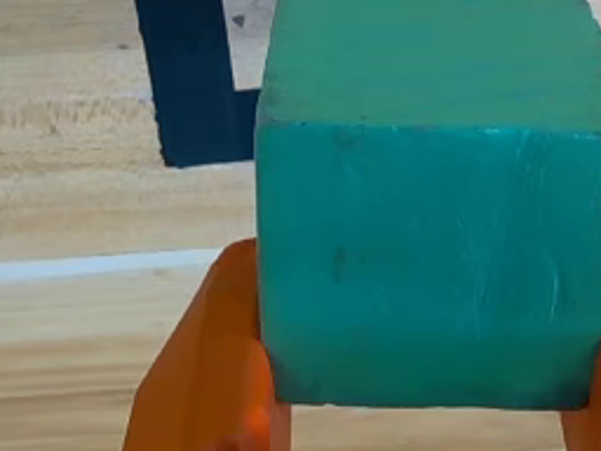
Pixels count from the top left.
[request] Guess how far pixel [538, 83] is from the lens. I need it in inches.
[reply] 4 in
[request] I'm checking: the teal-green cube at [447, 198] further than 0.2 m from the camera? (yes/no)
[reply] No
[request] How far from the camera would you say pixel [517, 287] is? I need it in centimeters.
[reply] 11 cm
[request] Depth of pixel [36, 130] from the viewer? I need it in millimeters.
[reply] 234 mm
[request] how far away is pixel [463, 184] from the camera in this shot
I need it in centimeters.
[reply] 10 cm
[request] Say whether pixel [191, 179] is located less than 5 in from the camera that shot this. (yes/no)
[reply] No
